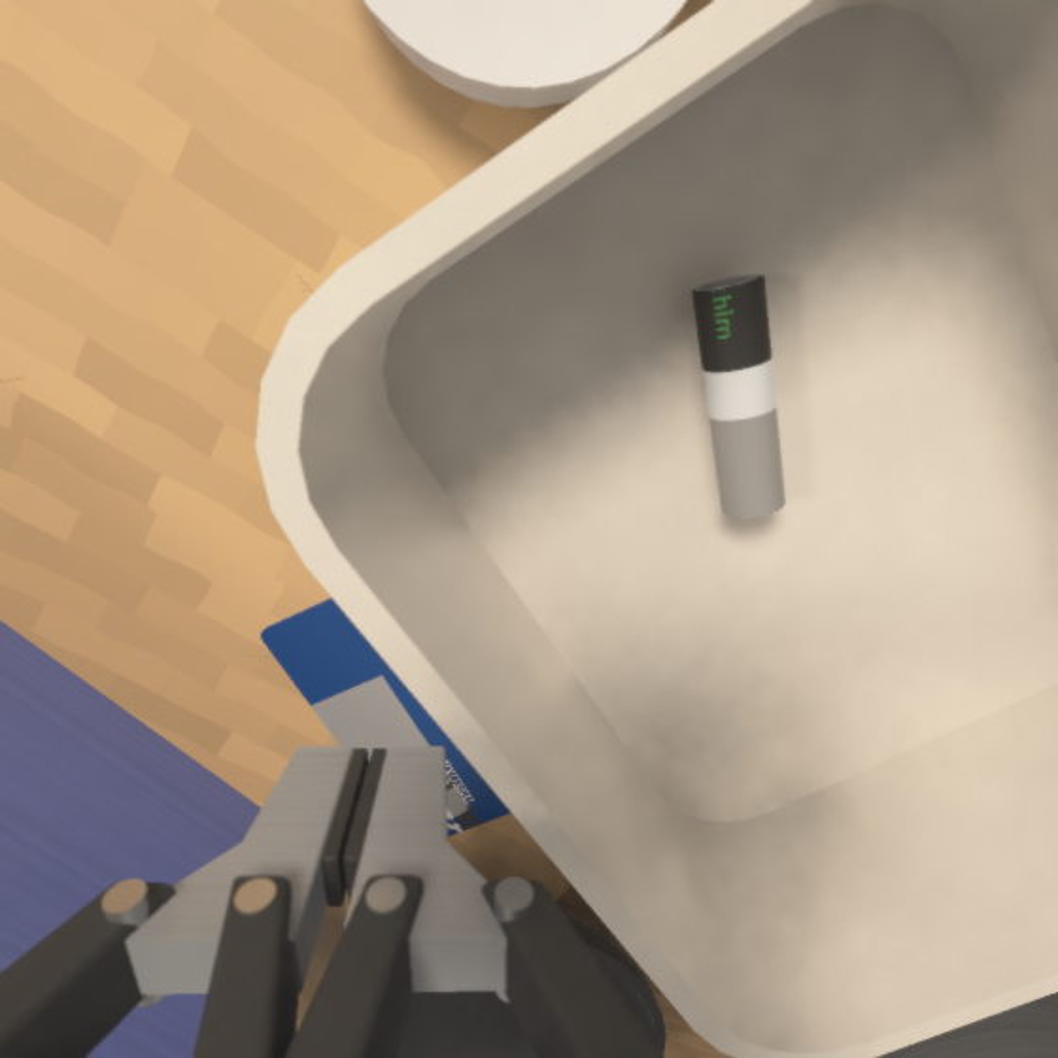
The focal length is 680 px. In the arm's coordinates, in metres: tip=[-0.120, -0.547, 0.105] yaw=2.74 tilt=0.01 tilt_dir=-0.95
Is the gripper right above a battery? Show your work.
Battery: pixel (741, 393)
Spot straight below the gripper: (426, 575)
Error right in the picture ≈ 0.069 m
Error up in the picture ≈ 0.051 m
Picture right, in the arm's axes = (cos(yaw), sin(yaw)) = (cos(2.74), sin(2.74)) = (-0.920, 0.391)
Picture up, in the arm's axes = (-sin(yaw), cos(yaw)) = (-0.391, -0.920)
Move = error right × picture right + error up × picture up = 0.069 × (-0.920, 0.391) + 0.051 × (-0.391, -0.920) = (-0.083, -0.020) m
Target = tip + move = (-0.120, -0.547) + (-0.083, -0.020) = (-0.203, -0.567) m
Length of the move = √((-0.083)² + (-0.020)²) = 0.085 m
Lined up (within 0.02 m)? 0.085 ≥ 0.02, so no
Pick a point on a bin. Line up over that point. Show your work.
Bin: pixel (679, 650)
Spot straight below the gripper: (426, 575)
Error right in the picture ≈ 0.067 m
Error up in the picture ≈ -0.019 m
Picture right, in the arm's axes = (cos(yaw), sin(yaw)) = (cos(2.74), sin(2.74)) = (-0.920, 0.391)
Picture up, in the arm's axes = (-sin(yaw), cos(yaw)) = (-0.391, -0.920)
Move = error right × picture right + error up × picture up = 0.067 × (-0.920, 0.391) + (-0.019) × (-0.391, -0.920) = (-0.054, 0.044) m
Target = tip + move = (-0.120, -0.547) + (-0.054, 0.044) = (-0.174, -0.503) m
Length of the move = √((-0.054)² + 0.044²) = 0.070 m
Lined up already (within 0.02 m)? 0.070 ≥ 0.02, so no
